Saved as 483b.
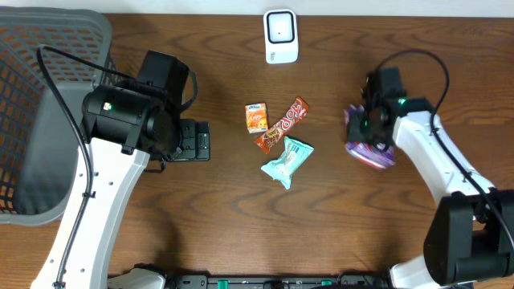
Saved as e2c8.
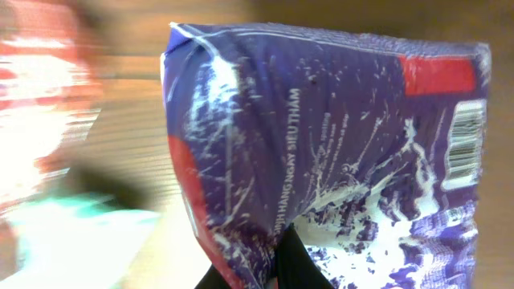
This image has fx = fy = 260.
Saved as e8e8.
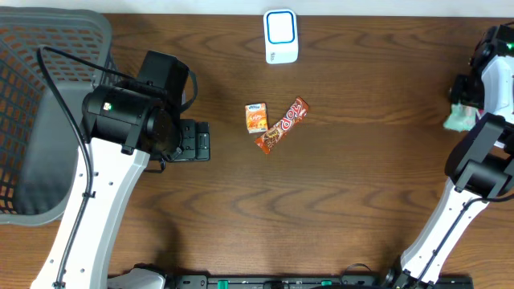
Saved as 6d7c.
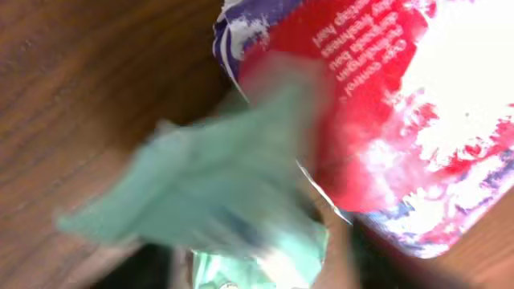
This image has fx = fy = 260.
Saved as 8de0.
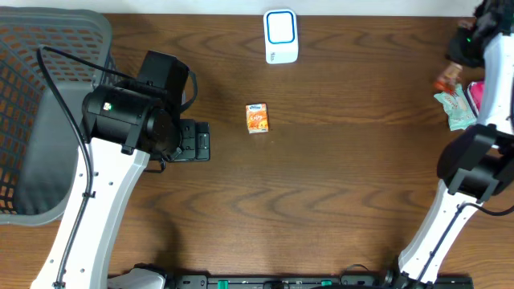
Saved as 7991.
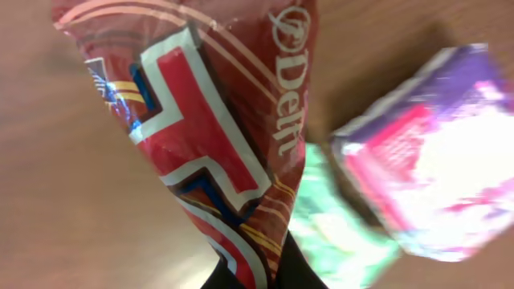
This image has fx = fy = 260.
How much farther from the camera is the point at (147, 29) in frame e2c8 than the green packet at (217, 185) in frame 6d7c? 5.4 cm
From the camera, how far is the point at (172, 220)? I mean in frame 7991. approx. 23.7 cm
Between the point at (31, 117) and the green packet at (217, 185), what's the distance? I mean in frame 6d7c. approx. 7.8 cm
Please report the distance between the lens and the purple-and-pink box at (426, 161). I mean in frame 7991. approx. 19.0 cm
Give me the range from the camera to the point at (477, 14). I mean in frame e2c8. approx. 13.7 cm
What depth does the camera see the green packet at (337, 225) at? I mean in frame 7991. approx. 23.1 cm
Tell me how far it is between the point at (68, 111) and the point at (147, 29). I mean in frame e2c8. approx. 7.2 cm
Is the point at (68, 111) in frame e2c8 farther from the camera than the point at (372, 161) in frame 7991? no
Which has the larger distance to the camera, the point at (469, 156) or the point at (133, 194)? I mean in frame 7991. the point at (133, 194)
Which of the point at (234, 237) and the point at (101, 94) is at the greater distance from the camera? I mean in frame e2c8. the point at (101, 94)
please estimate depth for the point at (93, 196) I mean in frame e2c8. approx. 17.2 cm
